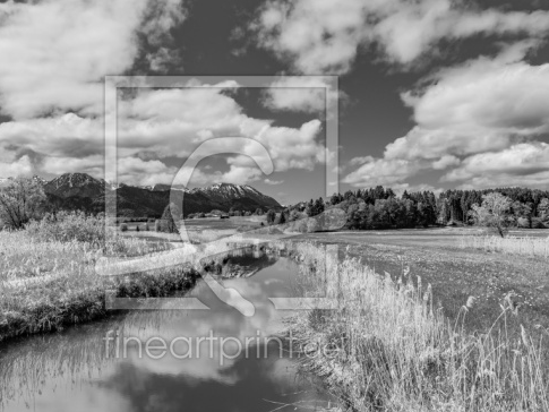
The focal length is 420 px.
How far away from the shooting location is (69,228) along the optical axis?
31.7 m

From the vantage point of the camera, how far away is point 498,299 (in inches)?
584

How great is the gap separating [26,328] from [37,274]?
3.23 metres

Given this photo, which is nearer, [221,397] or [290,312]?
[221,397]

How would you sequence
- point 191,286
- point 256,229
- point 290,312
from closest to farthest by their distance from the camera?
1. point 290,312
2. point 191,286
3. point 256,229

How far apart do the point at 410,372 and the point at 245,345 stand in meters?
6.82

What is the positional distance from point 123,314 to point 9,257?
24.2 feet

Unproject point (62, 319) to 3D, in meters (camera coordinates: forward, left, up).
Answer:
(14.25, 7.74, -4.19)

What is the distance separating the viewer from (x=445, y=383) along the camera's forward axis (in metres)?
7.09

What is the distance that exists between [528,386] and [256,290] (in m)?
17.5

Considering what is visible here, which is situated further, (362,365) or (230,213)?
(230,213)

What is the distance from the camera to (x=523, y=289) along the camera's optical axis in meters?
16.8

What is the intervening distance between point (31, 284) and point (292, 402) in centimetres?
1106

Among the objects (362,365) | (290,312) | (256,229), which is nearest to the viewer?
(362,365)

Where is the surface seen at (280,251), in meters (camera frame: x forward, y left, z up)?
(48.29, -0.40, -5.40)

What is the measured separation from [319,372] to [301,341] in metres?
2.53

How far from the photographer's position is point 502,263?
27.4 m

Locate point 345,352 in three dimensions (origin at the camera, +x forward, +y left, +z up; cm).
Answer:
(1086, -175, -377)

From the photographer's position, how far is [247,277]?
29.2 metres

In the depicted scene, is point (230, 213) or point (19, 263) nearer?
point (19, 263)

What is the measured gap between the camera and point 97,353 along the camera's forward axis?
40.0 feet

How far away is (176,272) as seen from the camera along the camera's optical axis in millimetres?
24419

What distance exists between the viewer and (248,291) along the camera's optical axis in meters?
23.7
